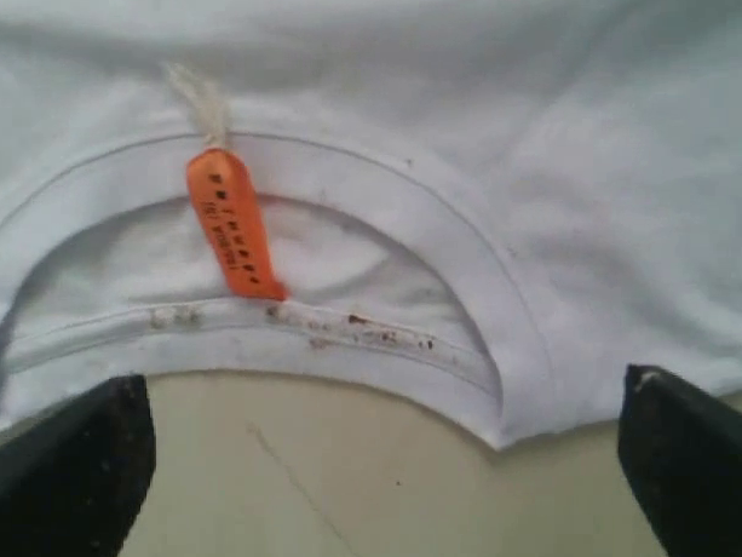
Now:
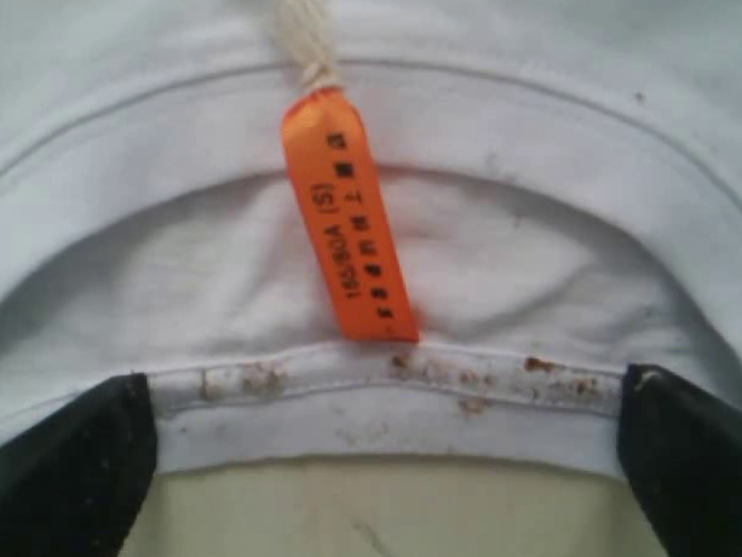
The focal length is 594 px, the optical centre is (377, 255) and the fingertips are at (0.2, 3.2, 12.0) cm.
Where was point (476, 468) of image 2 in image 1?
[325, 386]
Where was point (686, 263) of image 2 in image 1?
[440, 264]
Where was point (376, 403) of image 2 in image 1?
[259, 337]
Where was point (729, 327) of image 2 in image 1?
[470, 305]
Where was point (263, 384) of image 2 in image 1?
[188, 318]
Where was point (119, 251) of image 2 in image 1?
[104, 238]
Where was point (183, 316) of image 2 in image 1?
[141, 278]
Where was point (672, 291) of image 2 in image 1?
[439, 280]
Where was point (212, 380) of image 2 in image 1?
[158, 316]
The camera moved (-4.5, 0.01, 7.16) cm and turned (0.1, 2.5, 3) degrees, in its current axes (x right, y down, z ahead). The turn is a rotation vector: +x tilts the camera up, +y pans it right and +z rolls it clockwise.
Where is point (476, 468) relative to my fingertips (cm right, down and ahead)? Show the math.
In image 1: (325, 386)
Lens distortion: small
Without the rotation = (325, 386) rotated by (-0.1, -2.5, -3) degrees = (306, 391)
Disparity in x = 306 − 476 = -170 px
Pixels from centre = 306 − 377 = -71 px
Depth = (focal length × move right − pixels from centre × move ahead) ÷ disparity = (594 × (-4.5) − (-71) × 7.16) ÷ (-170) = (-2673 − (-508.36)) ÷ (-170) = -2164.64 ÷ (-170) = 12.7 cm
Right of the camera = (x − centre x) × depth ÷ focal length = (476 − 377) × 12.7 ÷ 594 = 2.1 cm
Down from the camera = (y − centre y) × depth ÷ focal length = (468 − 255) × 12.7 ÷ 594 = 4.6 cm
Offset = (right, down, depth) − fingertips = (2.1, 4.6, 12.7) − (0.2, 3.2, 12.0) = (1.9, 1.4, 0.7) cm
Between the fingers? maybe
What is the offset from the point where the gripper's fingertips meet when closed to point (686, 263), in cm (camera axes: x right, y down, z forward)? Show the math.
In image 1: (440, 264)
Lens distortion: small
Without the rotation = (440, 264) rotated by (-0.1, -2.5, -3) degrees = (414, 262)
Disparity in x = 414 − 686 = -272 px
Pixels from centre = 414 − 377 = 37 px
Depth = (focal length × move right − pixels from centre × move ahead) ÷ disparity = (594 × (-4.5) − 37 × 7.16) ÷ (-272) = (-2673 − 264.92) ÷ (-272) = -2937.92 ÷ (-272) = 10.8 cm
Right of the camera = (x − centre x) × depth ÷ focal length = (686 − 377) × 10.8 ÷ 594 = 5.6 cm
Down from the camera = (y − centre y) × depth ÷ focal length = (263 − 255) × 10.8 ÷ 594 = 0.1 cm
Offset = (right, down, depth) − fingertips = (5.6, 0.1, 10.8) − (0.2, 3.2, 12.0) = (5.4, -3.1, -1.2) cm
Between the fingers? no
